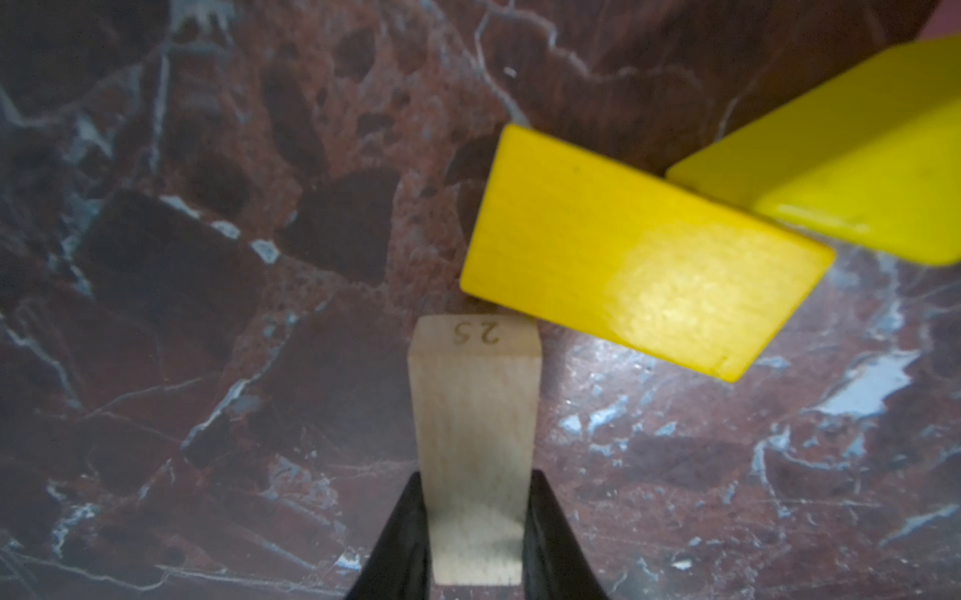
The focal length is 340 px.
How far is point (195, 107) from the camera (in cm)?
6.8
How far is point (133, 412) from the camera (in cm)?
10.8
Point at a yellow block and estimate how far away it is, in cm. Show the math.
Pixel: (602, 251)
Endpoints: (481, 205), (791, 312)
Size in pixels = sqrt((791 - 481)^2 + (312 - 205)^2) = 328 px
Real size: about 5.9 cm
Distance = focal length * real size / size in pixels = 340 * 5.9 / 328 = 6.1 cm
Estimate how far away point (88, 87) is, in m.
0.068
